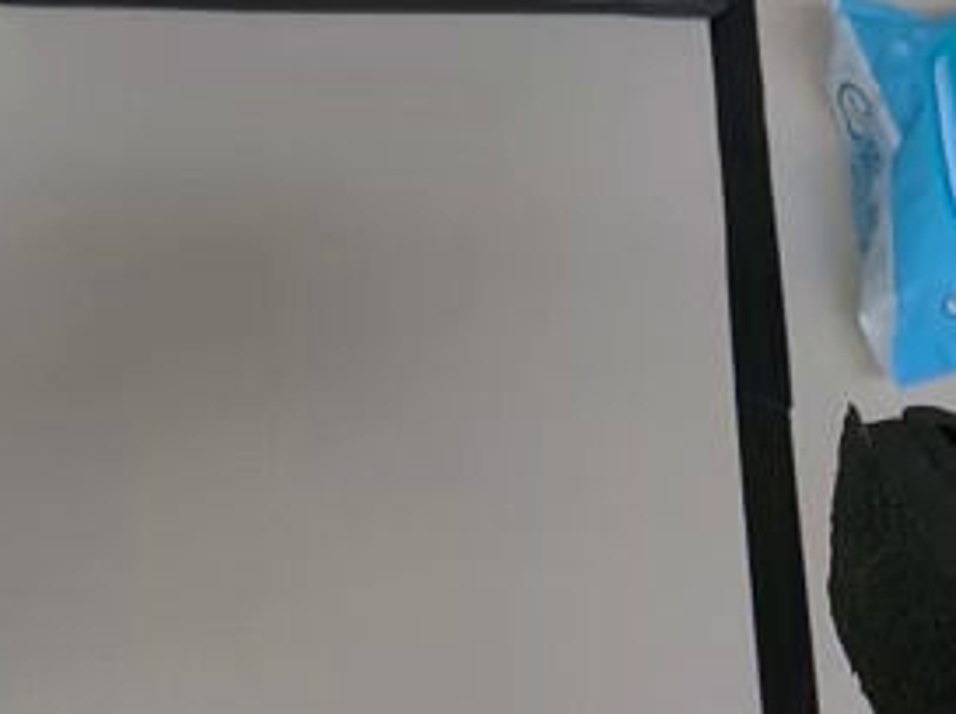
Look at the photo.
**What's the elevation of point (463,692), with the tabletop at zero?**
0.0 cm

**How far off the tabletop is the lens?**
43.2 cm

